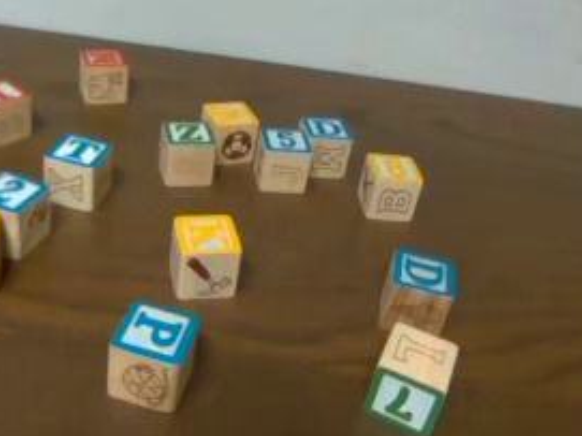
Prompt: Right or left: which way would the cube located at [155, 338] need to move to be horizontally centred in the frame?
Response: right

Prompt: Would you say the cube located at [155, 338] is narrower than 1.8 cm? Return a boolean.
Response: false

